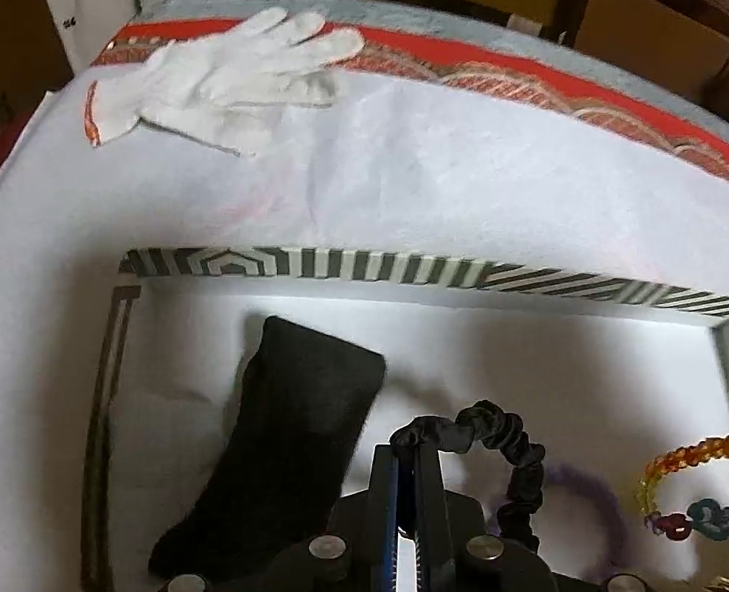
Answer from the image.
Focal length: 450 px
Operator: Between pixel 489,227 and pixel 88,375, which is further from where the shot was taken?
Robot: pixel 489,227
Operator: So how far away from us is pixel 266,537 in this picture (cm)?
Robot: around 11.5 cm
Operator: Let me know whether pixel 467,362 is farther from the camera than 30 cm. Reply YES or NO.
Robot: NO
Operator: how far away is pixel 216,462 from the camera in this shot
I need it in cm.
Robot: around 13.3 cm
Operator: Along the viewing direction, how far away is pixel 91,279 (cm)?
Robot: around 19.6 cm
